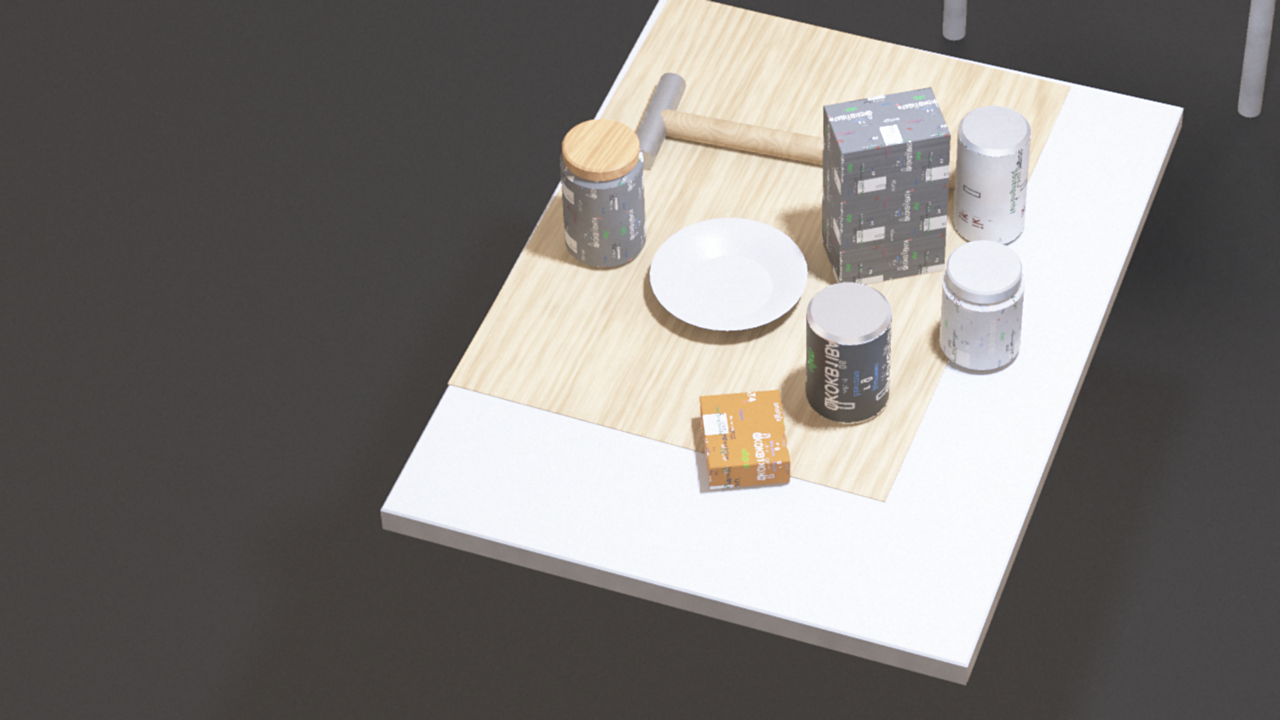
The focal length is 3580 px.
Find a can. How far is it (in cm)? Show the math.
Pixel: (991, 174)
Endpoints: (987, 240), (996, 106)
Size in pixels = √((996 − 987)² + (240 − 106)²) = 134 px
Real size ≈ 12.6 cm
Distance from the camera = focal length × real size ÷ size in pixels = 3580 × 12.6 ÷ 134 = 336.6 cm
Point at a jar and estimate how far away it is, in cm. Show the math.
Pixel: (603, 193)
Endpoints: (600, 119), (605, 266)
Size in pixels = √((605 − 600)² + (266 − 119)²) = 147 px
Real size ≈ 13.8 cm
Distance from the camera = focal length × real size ÷ size in pixels = 3580 × 13.8 ÷ 147 = 336.1 cm
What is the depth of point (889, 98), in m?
3.185
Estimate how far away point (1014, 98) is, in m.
3.431
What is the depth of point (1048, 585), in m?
3.842
